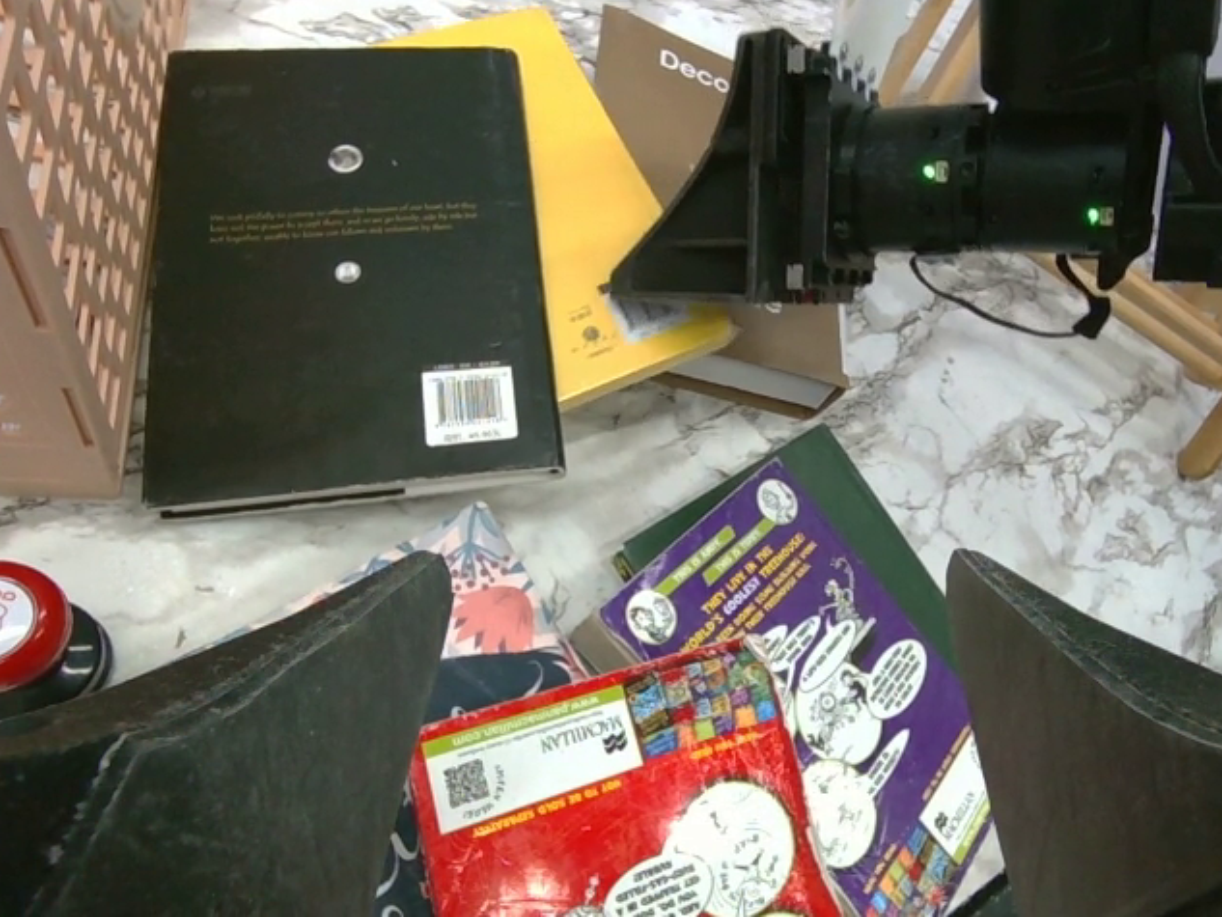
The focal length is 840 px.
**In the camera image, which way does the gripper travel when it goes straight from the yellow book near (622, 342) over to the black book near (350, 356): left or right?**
left

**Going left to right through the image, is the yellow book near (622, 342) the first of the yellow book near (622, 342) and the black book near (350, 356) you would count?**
no

